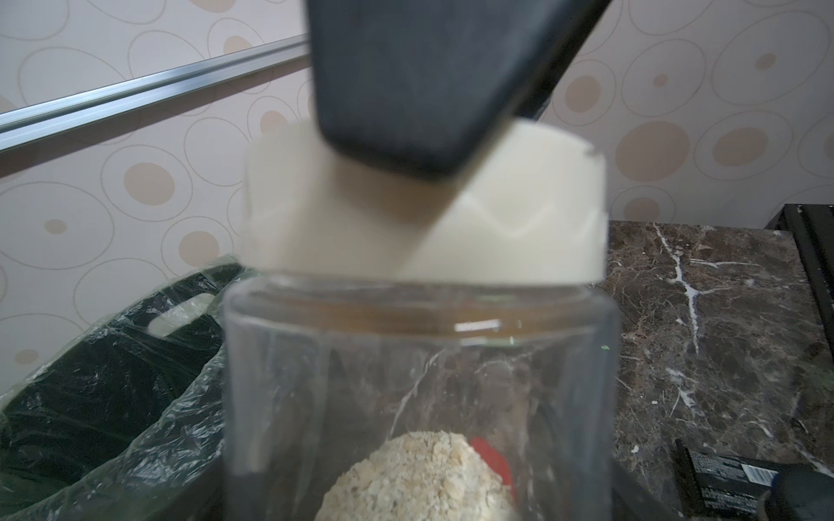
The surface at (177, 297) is 23.6 cm above the counter.
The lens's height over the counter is 36.0 cm.
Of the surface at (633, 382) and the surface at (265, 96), the surface at (265, 96) is higher.
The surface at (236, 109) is 36.3 cm above the counter.
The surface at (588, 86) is 21.5 cm above the counter.
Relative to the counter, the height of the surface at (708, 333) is 0.0 cm.
